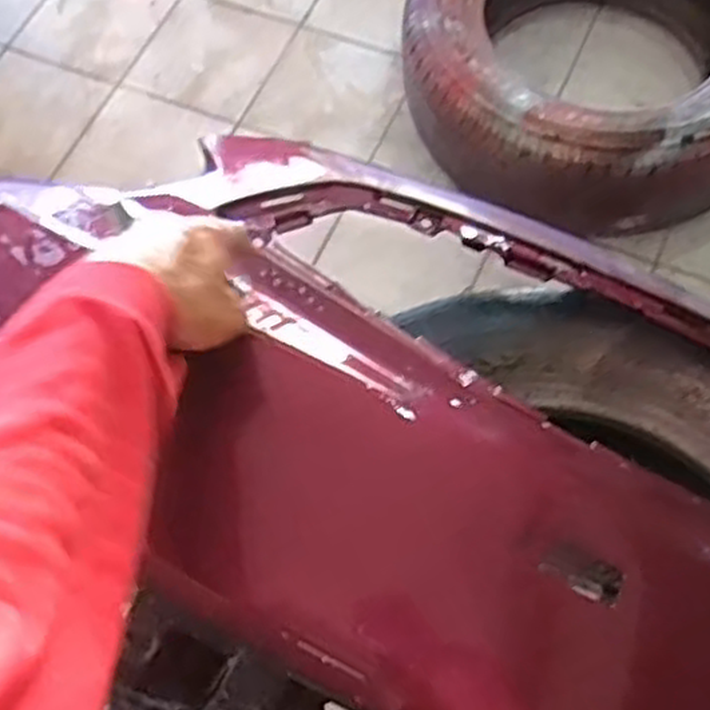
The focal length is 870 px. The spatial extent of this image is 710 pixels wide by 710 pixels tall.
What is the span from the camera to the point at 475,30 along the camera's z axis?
5.176ft

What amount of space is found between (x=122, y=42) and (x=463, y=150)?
0.812m

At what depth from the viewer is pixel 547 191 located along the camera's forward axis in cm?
148.3

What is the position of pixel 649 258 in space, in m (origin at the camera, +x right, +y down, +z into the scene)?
(0.530, -0.174, 1.570)

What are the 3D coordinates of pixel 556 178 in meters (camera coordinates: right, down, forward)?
(0.336, -0.294, 1.451)

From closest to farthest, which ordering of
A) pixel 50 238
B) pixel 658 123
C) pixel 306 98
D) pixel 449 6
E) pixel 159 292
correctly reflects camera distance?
pixel 159 292 → pixel 50 238 → pixel 658 123 → pixel 449 6 → pixel 306 98

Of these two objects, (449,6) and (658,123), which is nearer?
(658,123)

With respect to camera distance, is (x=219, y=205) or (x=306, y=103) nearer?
(x=219, y=205)

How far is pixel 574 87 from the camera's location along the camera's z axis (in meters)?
1.795

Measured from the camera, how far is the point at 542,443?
57.3 cm

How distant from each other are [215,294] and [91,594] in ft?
0.619

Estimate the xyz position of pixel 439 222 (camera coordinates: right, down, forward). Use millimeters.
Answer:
(64, -101, 666)

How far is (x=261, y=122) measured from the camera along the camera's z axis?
1.768 metres

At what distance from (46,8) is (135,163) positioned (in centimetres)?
47.6

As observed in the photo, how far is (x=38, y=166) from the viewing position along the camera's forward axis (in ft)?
5.929

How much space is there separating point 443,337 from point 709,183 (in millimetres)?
1004

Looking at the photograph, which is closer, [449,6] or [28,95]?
[449,6]

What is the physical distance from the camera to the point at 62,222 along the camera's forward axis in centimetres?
65.3

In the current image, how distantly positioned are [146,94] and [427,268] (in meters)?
0.749

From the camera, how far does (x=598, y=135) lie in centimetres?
139.0

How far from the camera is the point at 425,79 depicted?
1.540m

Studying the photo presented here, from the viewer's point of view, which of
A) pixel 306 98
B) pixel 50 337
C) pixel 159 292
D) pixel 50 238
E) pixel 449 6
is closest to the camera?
pixel 50 337

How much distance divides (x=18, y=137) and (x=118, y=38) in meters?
0.299
